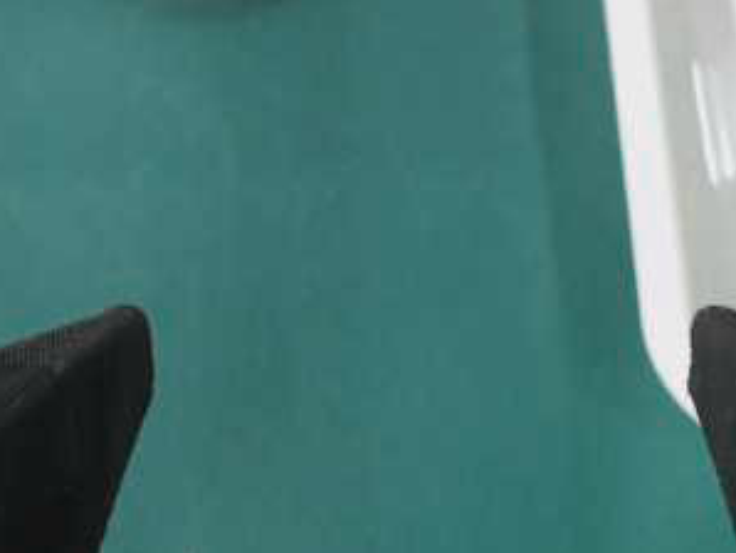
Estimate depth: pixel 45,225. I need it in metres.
0.371 metres.
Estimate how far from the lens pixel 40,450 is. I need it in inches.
4.9 inches.
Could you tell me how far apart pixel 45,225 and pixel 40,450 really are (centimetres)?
25.2 centimetres.
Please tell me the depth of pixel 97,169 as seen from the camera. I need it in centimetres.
37.9 centimetres.
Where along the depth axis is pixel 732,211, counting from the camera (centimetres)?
37.1 centimetres.
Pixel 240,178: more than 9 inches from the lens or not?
Yep.
